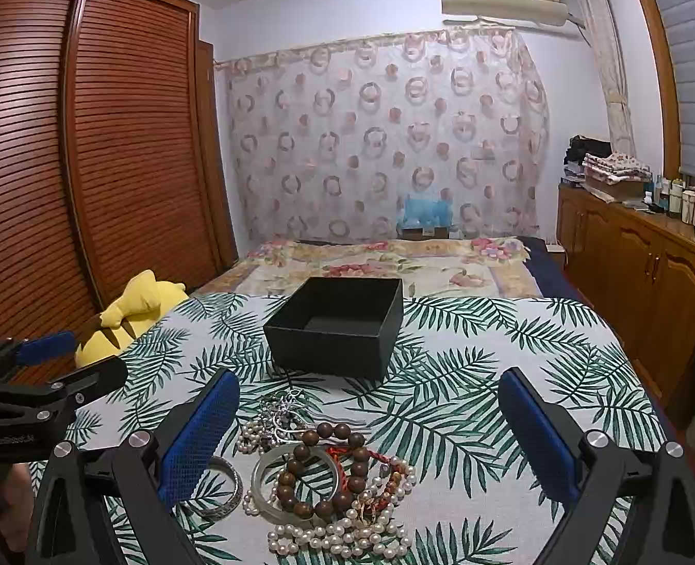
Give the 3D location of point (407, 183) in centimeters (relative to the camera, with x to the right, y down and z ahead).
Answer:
(41.1, -68.7, 211.0)

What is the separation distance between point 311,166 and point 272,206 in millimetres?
449

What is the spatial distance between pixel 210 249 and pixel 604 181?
2.073 metres

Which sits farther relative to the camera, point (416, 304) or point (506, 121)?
point (506, 121)

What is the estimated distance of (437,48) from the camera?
5.422 ft

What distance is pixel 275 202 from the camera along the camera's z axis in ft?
7.725

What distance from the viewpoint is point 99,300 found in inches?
32.57

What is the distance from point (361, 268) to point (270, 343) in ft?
3.445

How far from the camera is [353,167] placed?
6.982ft

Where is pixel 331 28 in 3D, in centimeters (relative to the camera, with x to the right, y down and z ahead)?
(-15.4, -182.7, 175.2)

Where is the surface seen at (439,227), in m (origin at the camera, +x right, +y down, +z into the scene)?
(0.588, -0.356, 1.977)

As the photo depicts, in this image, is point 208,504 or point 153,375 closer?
point 208,504

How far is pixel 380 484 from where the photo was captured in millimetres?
204

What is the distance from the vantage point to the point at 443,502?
181 mm

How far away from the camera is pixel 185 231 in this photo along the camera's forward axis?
1.274 m

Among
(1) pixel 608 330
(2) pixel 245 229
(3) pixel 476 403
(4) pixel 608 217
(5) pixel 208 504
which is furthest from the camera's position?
(2) pixel 245 229

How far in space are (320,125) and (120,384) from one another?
2.241 meters

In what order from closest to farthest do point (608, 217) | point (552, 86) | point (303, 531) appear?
point (303, 531) → point (608, 217) → point (552, 86)

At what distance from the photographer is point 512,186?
6.205 ft

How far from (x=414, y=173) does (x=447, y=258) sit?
967 mm

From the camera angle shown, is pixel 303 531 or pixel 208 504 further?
pixel 208 504

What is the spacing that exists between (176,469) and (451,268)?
4.184 feet

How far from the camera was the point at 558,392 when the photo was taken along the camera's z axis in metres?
0.246
